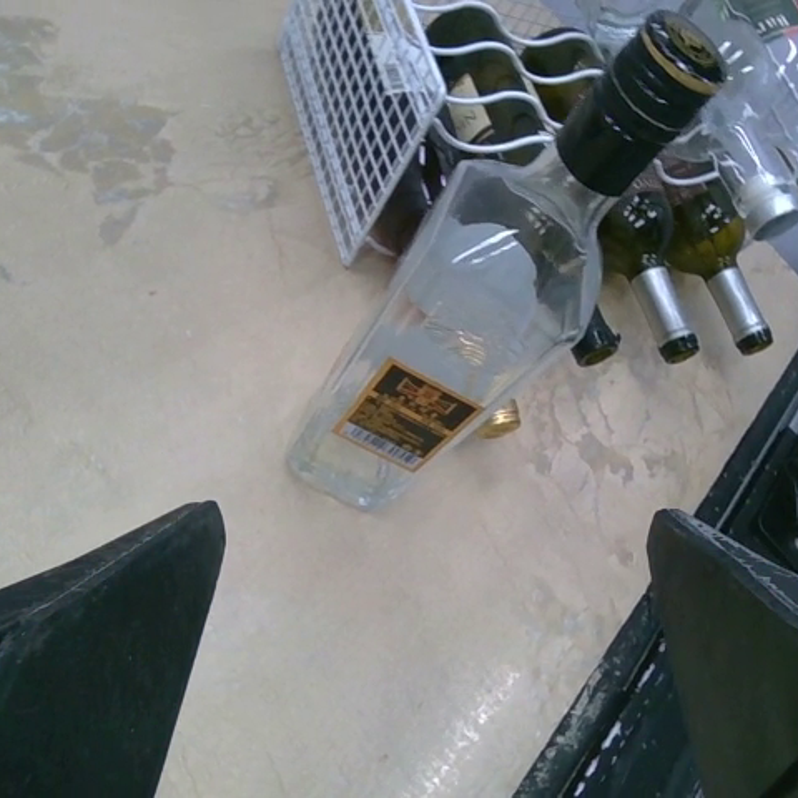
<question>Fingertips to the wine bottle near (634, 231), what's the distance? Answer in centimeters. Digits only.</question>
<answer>44.1</answer>
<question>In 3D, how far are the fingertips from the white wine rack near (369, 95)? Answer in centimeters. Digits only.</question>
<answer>33.7</answer>
